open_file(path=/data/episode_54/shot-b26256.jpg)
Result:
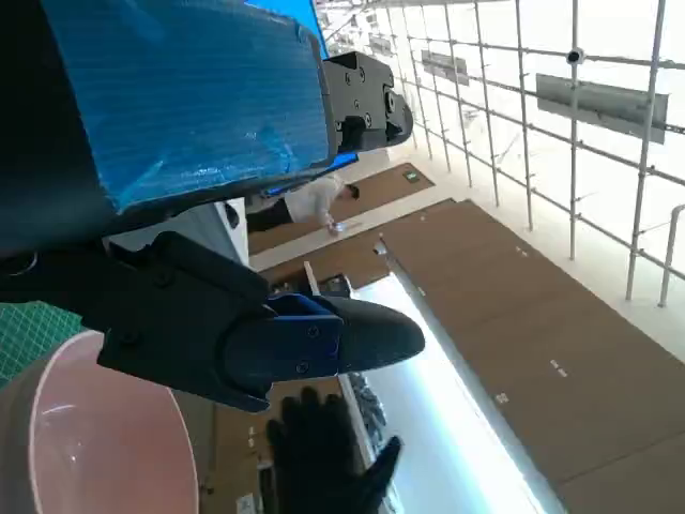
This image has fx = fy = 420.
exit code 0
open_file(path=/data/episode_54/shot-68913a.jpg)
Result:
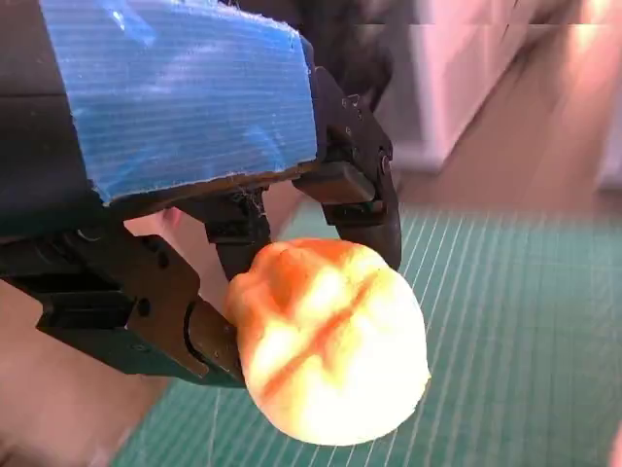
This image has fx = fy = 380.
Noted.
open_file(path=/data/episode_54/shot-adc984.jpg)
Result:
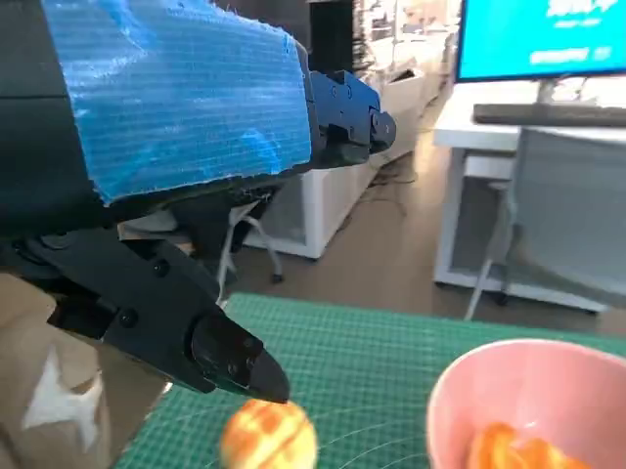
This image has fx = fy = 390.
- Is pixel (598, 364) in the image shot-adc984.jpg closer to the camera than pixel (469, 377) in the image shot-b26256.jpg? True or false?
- true
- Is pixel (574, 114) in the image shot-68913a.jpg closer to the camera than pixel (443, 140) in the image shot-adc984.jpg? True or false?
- false
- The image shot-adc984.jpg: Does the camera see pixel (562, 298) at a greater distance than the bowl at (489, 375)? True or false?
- true
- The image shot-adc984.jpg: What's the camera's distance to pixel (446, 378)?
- approx. 0.30 m
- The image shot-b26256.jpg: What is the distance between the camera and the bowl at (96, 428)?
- approx. 0.32 m
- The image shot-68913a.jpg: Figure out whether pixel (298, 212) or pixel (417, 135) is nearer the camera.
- pixel (298, 212)
